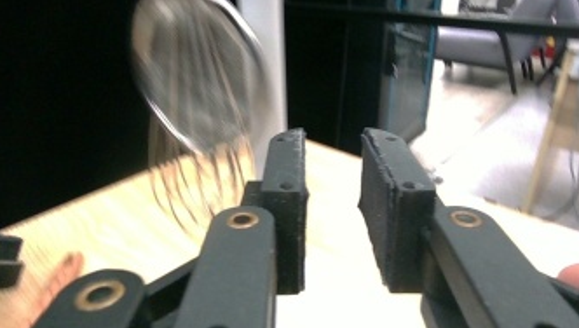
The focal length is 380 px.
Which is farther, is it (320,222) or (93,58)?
(93,58)

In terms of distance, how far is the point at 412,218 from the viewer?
75 millimetres

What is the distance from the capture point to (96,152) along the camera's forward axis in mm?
1200

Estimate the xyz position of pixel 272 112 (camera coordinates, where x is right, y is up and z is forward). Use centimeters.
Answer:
(-0.8, 2.6, 19.4)

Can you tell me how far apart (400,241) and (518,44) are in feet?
11.10

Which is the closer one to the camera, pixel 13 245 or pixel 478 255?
pixel 478 255

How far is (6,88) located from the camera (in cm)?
98.2

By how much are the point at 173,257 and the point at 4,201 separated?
934 mm

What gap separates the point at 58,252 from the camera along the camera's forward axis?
436 mm

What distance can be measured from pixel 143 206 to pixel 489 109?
8.522ft

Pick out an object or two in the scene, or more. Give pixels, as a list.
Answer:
- blurred wire utensil (194, 79)

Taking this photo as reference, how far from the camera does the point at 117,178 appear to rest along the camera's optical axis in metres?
1.28

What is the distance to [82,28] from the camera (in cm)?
104.0

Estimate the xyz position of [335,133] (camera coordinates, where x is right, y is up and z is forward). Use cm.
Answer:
(18.8, 12.4, 152.1)

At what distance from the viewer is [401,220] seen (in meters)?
0.07

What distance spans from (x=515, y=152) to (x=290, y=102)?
1.30 m

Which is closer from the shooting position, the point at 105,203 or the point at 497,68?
the point at 105,203

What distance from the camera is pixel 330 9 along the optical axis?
4.075 feet
